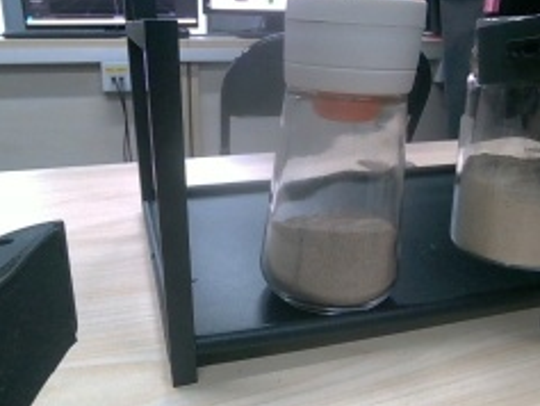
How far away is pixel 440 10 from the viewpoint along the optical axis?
1.602m

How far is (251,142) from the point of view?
1.756 meters

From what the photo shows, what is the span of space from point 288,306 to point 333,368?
0.042 metres

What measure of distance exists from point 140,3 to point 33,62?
1420 mm

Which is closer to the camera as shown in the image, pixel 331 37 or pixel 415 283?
pixel 331 37

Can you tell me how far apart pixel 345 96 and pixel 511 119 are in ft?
0.274

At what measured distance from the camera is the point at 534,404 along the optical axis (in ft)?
0.702

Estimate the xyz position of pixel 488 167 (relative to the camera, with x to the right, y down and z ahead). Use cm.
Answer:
(11.0, -1.8, 25.2)

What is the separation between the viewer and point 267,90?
3.544ft

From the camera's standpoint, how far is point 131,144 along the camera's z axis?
1.630m

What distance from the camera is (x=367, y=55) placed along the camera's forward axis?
21.0 cm

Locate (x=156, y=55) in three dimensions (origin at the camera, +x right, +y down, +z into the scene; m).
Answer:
(-0.040, -0.052, 0.174)

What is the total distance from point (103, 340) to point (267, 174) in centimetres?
29.0

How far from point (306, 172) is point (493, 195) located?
9.7cm

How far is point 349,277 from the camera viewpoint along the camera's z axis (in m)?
0.251

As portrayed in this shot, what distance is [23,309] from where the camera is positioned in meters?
0.075

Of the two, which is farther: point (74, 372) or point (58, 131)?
point (58, 131)

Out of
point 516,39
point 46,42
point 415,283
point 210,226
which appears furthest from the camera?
point 46,42

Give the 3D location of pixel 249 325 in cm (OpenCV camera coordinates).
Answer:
(-1.0, 6.1, 24.7)

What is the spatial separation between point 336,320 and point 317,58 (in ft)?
0.415

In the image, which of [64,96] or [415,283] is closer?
[415,283]

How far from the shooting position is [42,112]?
1515 mm

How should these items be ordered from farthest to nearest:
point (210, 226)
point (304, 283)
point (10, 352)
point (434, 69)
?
point (434, 69)
point (210, 226)
point (304, 283)
point (10, 352)
